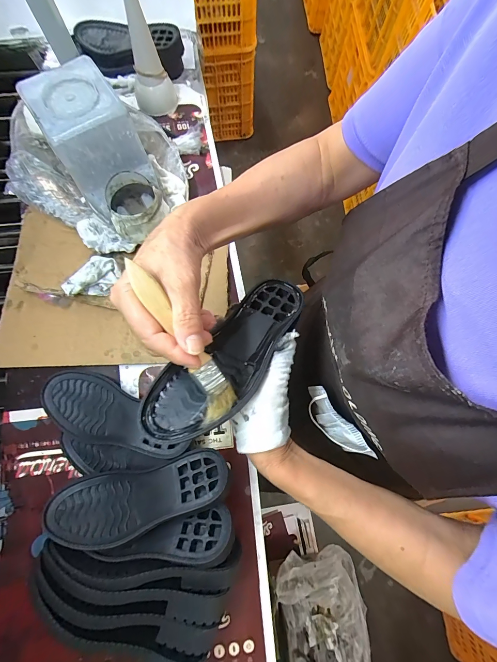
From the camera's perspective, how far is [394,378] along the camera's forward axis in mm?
169

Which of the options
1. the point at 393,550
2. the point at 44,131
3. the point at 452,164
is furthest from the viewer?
the point at 44,131

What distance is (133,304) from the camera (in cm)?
21.1

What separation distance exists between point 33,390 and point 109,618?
0.912 ft

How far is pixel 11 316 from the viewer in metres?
0.41

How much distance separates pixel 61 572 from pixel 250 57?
1558 millimetres

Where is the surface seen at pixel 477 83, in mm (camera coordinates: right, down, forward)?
(140, -151, 177)

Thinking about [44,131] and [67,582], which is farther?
[44,131]

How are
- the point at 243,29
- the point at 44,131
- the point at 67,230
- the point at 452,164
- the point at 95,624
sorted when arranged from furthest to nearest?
the point at 243,29 → the point at 67,230 → the point at 44,131 → the point at 95,624 → the point at 452,164

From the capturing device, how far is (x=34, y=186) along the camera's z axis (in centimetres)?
43.4

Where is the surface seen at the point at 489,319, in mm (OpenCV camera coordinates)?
(137, -6, 164)

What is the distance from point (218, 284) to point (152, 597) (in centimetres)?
36.4

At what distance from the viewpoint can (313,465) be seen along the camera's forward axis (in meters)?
0.28

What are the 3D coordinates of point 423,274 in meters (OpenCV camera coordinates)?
(0.115, -0.037, 0.190)

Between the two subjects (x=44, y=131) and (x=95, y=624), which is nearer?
(x=95, y=624)

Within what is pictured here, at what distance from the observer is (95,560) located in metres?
0.30

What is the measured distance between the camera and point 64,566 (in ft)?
0.96

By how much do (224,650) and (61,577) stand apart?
0.20m

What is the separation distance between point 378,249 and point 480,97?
10.2 cm

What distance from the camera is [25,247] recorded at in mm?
439

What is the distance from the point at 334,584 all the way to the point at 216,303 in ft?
2.93

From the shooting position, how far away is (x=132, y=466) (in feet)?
1.20

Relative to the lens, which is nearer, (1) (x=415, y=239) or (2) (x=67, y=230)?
(1) (x=415, y=239)
